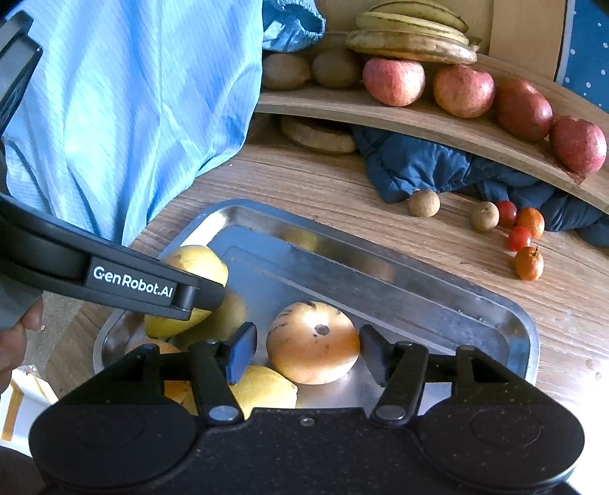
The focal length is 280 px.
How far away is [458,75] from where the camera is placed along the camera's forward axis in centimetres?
20.0

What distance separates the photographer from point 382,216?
25.0cm

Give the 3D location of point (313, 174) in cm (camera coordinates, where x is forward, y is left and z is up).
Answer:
(29.6, -0.6, 9.3)

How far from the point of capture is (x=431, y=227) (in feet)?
0.780

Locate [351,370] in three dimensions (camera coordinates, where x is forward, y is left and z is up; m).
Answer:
(0.169, -0.028, -0.068)

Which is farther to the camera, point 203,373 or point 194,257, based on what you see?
point 194,257

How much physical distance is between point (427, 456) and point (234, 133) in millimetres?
343

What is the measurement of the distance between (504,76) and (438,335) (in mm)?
289

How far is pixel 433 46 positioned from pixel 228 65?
0.206 meters

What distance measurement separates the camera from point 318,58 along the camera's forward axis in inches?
10.49

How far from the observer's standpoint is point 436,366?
83 millimetres

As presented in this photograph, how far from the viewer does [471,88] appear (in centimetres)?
19.7

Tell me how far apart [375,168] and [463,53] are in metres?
0.155

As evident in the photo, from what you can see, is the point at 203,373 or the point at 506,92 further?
the point at 506,92

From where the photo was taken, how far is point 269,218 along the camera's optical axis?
23.9cm

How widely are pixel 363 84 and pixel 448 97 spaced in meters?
0.112

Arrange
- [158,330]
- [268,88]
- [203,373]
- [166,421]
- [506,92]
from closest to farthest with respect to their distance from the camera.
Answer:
[166,421], [203,373], [158,330], [506,92], [268,88]

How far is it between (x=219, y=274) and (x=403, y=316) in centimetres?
13.0

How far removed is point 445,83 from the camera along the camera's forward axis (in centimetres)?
21.2

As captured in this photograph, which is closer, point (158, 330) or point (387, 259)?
point (158, 330)

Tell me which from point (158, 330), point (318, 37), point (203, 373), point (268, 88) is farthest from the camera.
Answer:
point (268, 88)

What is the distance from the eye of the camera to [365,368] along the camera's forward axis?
0.169 metres

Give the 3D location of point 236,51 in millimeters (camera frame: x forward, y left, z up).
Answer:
(235, 76, 223)
